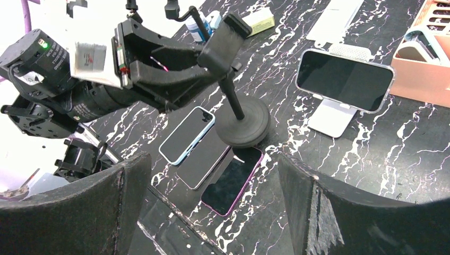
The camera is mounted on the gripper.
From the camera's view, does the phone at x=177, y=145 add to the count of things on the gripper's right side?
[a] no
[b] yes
a
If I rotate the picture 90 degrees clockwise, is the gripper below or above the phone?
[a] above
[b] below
b
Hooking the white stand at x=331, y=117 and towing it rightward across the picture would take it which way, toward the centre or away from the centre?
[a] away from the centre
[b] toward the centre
a
